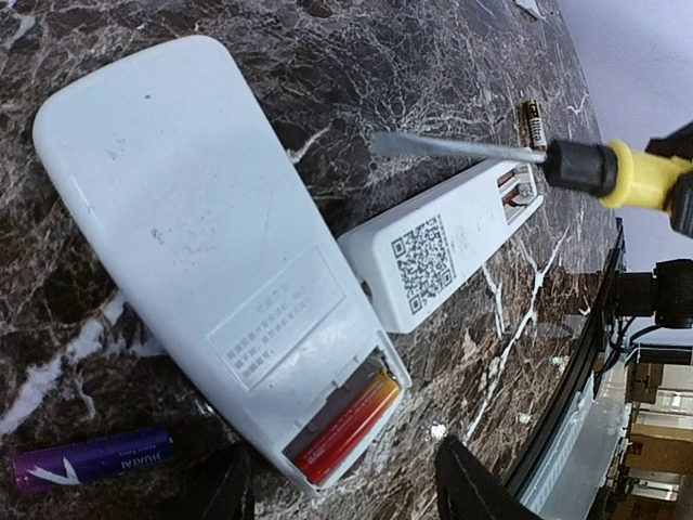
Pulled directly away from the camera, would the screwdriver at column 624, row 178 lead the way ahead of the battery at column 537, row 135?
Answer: No
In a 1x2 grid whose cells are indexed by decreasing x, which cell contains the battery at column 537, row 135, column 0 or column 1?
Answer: Column 0
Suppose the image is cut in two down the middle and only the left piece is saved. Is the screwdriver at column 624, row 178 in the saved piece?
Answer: No
